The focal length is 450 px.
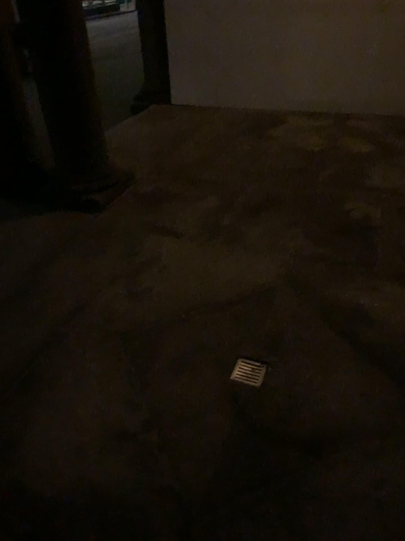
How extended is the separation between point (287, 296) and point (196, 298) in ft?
1.65

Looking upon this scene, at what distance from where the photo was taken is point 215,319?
234 centimetres

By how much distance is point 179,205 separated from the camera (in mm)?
3451

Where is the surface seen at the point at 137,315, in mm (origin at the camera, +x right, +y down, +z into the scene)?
(-345, 268, 2385)

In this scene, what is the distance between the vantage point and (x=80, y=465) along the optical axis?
65.6 inches

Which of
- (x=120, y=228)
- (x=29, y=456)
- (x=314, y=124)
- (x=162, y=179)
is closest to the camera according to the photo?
(x=29, y=456)

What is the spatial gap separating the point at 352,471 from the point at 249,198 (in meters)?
2.28

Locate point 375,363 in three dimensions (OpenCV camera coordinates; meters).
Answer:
(0.79, 0.45, 2.03)

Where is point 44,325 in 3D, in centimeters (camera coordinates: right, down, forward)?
(-83, 32, 235)

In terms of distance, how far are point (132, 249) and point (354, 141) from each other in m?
2.75

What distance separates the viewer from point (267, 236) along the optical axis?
301cm

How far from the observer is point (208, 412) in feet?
6.06

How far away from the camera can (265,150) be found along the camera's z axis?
435cm

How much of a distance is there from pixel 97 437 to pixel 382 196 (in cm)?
271

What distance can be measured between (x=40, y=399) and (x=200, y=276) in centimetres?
112

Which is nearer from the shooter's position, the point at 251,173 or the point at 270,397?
the point at 270,397

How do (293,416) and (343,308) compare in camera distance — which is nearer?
(293,416)

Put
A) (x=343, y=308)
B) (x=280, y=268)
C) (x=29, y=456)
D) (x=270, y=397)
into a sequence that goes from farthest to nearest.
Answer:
(x=280, y=268) > (x=343, y=308) > (x=270, y=397) > (x=29, y=456)

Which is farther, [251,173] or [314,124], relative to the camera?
[314,124]

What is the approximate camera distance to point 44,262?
2.86 metres

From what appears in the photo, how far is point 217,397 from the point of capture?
191 cm

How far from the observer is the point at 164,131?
4.99 metres

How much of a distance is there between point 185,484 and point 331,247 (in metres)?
1.79
